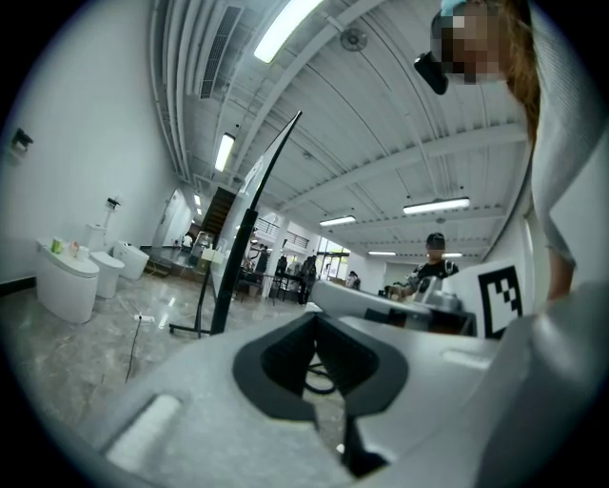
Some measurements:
nearer item, point (343, 249) vs point (294, 110) ... point (294, 110)
nearer item, point (363, 186) vs point (289, 236) ... point (363, 186)
nearer item, point (278, 293) vs point (285, 114) ... point (285, 114)
Euclidean point (363, 186)–point (278, 293) (feet) ... 11.4
estimated 3D distance, point (289, 236) to point (343, 249) (feet) ... 5.5
camera-to-point (301, 125) distance (feet) ... 5.2
